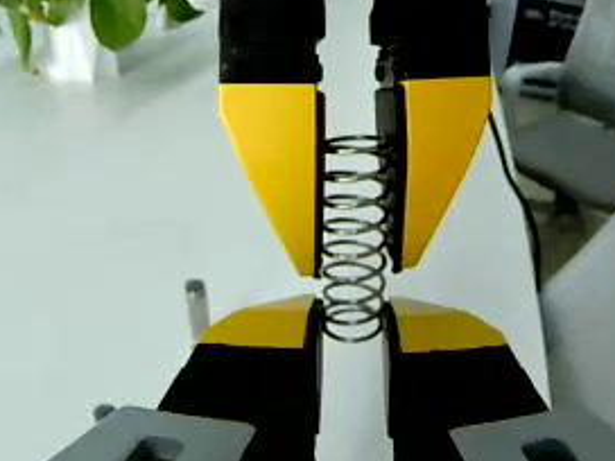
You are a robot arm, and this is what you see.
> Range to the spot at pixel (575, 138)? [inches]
about 51.1 inches
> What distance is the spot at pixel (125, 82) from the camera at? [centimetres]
about 59.8 centimetres
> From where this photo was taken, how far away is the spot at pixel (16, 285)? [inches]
about 11.7 inches
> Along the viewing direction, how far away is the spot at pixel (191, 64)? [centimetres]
about 67.6 centimetres
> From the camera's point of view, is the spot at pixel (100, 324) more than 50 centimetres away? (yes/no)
no
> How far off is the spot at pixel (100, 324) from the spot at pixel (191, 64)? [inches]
about 19.6 inches
